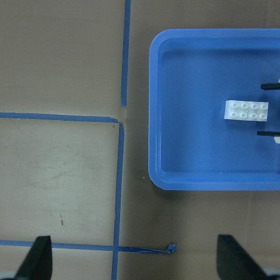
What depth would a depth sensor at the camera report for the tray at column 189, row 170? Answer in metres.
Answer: Roughly 0.487 metres
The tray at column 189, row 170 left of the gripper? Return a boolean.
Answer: False
